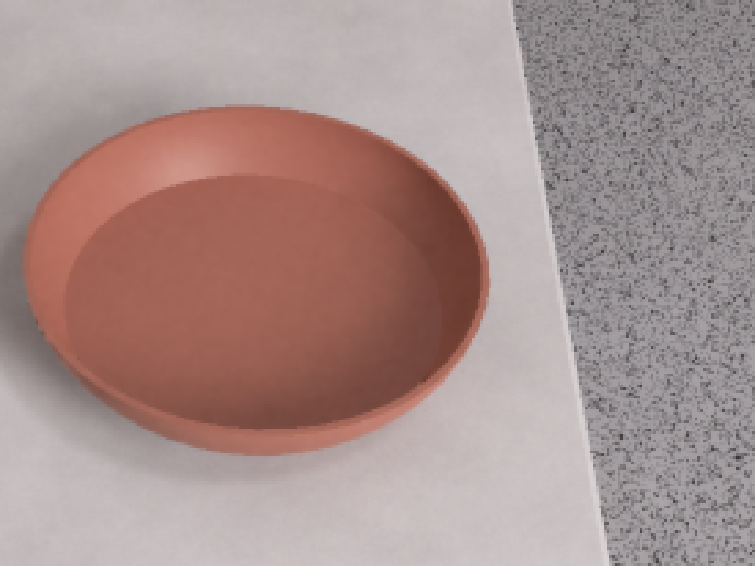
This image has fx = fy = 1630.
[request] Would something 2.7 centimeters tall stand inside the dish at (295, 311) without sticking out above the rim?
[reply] no
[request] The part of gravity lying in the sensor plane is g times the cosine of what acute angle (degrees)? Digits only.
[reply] 45
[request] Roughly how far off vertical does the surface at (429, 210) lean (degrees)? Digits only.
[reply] 24
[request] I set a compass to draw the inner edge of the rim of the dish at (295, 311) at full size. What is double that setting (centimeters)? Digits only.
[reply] 10.5
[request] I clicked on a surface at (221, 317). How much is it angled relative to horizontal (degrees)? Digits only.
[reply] 0
